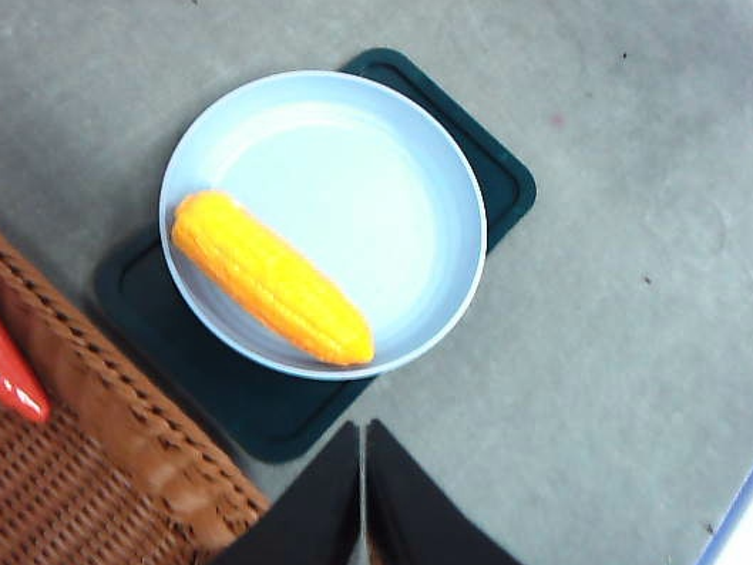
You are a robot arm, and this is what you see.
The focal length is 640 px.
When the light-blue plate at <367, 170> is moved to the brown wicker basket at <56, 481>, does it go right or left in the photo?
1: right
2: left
2
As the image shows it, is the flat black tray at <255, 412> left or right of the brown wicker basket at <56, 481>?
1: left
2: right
2
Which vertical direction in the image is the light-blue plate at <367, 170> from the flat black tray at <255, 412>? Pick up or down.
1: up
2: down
1
